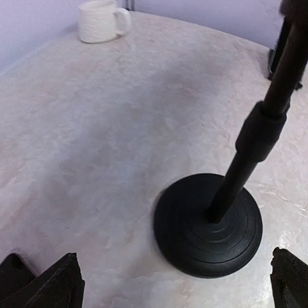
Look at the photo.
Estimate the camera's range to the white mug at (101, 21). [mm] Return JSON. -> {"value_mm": 433}
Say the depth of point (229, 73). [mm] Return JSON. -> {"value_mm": 392}
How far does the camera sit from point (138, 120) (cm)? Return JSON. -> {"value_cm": 31.2}
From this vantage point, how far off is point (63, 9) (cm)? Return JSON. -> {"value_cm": 50.0}
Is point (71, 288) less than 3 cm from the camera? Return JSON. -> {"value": false}
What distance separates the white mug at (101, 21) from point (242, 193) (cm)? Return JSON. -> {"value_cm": 44.6}
